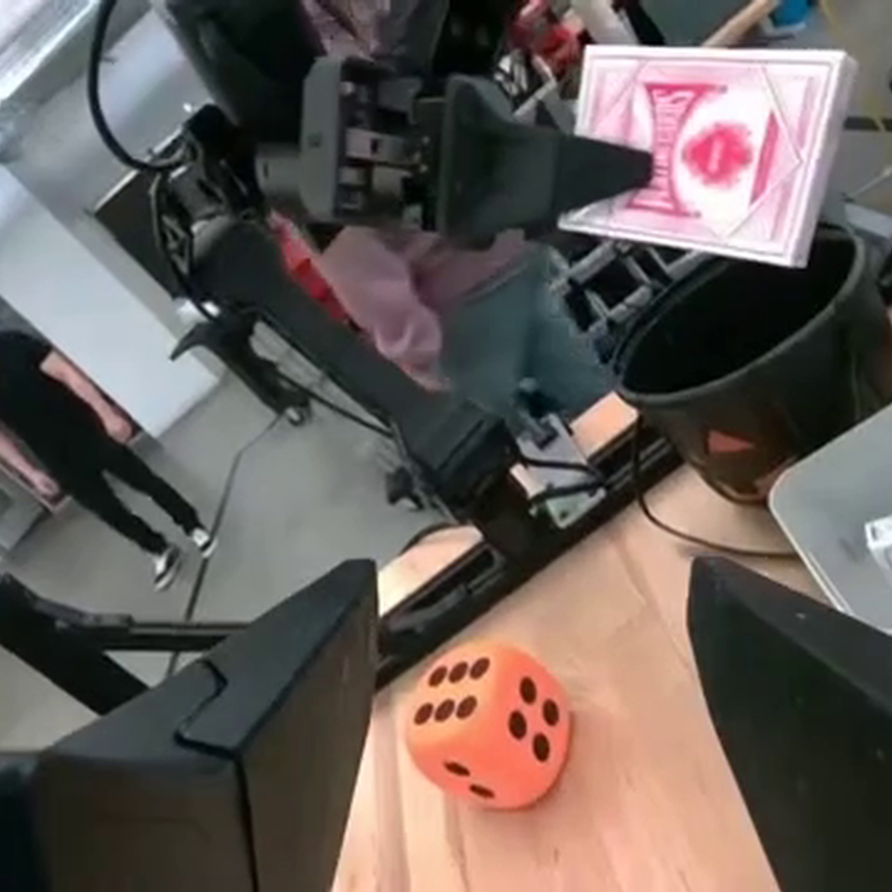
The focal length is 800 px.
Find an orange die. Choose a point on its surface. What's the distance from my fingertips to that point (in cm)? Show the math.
Where the fingertips would meet: at (531, 588), depth ≈ 10.9 cm
Orange die: at (485, 706), depth ≈ 48.6 cm
Forward = object depth - fingertip depth = 48.6 - 10.9 = 37.7 cm
Right of the fingertips ≈ 0.9 cm
Down from the fingertips ≈ 13.7 cm
Distance = √(forward² + right² + down²) = √(37.7² + 0.9² + 13.7²) = 40.1 cm
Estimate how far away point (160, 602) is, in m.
3.769
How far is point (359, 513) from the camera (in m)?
3.194
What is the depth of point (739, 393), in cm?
46.5
